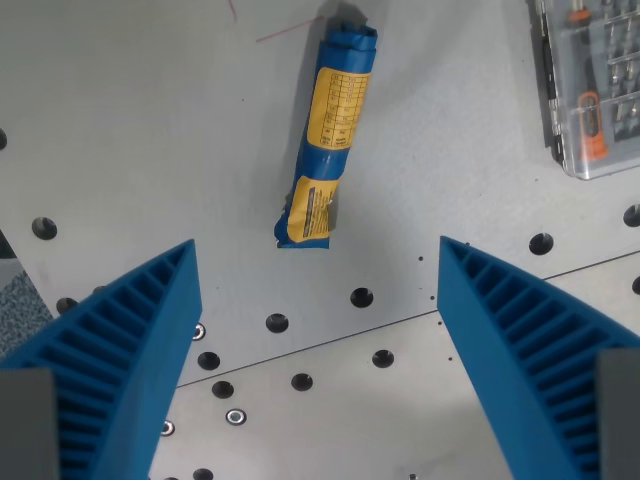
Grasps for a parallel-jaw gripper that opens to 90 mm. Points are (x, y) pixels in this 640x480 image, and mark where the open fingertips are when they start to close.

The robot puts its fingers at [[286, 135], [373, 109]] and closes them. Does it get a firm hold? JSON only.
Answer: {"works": true}

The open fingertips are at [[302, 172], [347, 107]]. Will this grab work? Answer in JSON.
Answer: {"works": false, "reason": "too_narrow"}

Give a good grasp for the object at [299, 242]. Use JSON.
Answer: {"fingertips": [[285, 133], [362, 148]]}

